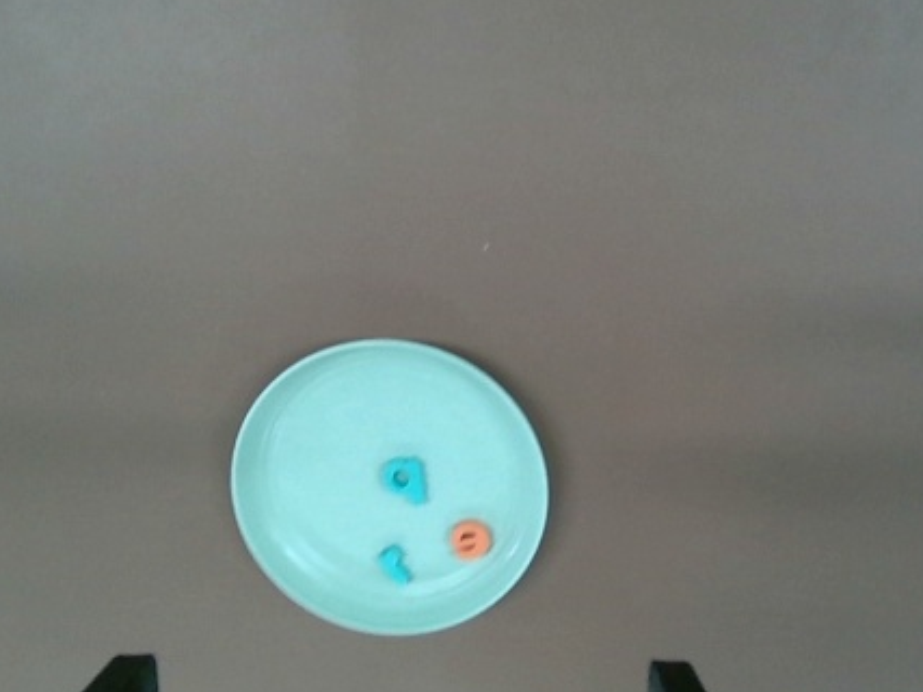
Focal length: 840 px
Along the camera's viewing axis, the blue plate @ [366, 416] is 0.53 meters out.
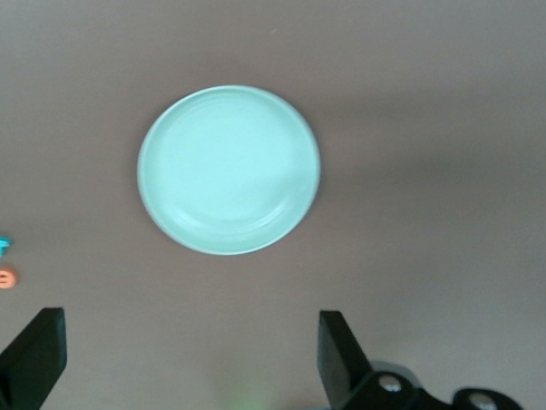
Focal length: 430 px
Along the camera's viewing axis, the blue plate @ [230, 162] is 0.50 meters out.
